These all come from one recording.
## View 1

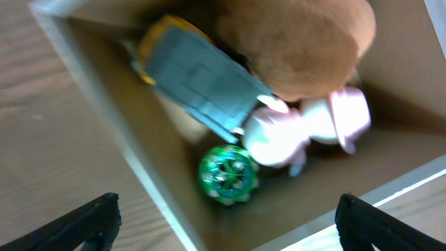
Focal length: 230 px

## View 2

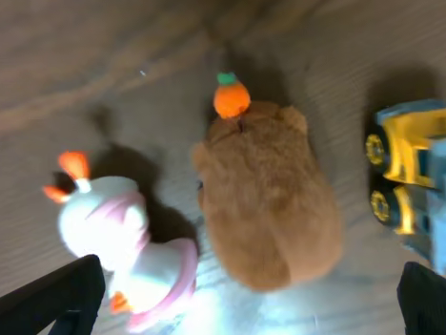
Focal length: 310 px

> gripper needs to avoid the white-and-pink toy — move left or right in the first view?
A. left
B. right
A
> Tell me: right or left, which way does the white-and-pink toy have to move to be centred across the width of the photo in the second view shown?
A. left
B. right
B
